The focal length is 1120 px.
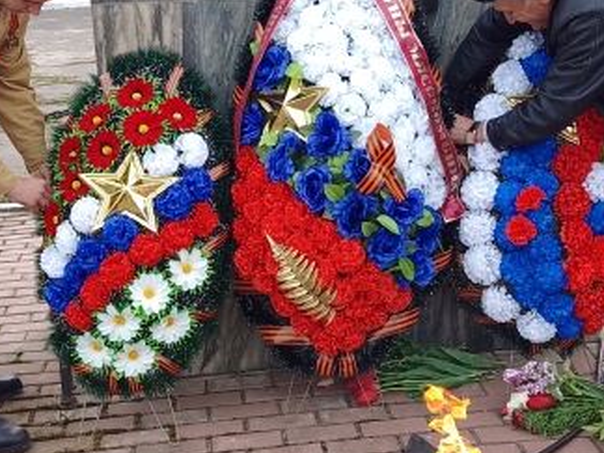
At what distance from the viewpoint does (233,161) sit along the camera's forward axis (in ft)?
13.9

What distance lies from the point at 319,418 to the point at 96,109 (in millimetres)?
1392

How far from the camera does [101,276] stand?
3.92 metres

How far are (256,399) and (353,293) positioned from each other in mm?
641

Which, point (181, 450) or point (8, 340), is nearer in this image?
point (181, 450)

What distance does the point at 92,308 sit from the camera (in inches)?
155

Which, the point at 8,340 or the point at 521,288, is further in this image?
the point at 8,340

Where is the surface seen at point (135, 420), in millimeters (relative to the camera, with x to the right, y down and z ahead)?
(-612, 711, 4159)

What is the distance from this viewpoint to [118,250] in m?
3.93

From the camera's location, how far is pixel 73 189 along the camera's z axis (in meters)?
4.01

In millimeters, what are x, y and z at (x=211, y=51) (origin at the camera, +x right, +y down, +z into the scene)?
(-348, -677, 4317)

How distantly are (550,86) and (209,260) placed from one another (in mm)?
1347

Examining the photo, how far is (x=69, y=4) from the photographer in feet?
68.4

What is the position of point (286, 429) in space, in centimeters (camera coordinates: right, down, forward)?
(-6, 73, 404)

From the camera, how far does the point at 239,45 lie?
4.33 m

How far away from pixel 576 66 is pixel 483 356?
141cm

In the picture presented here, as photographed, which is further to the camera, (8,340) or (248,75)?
(8,340)

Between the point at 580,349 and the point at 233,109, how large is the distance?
1.73 m

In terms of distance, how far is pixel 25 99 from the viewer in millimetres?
4227

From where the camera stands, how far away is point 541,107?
376 centimetres

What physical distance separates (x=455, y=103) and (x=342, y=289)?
0.90 meters
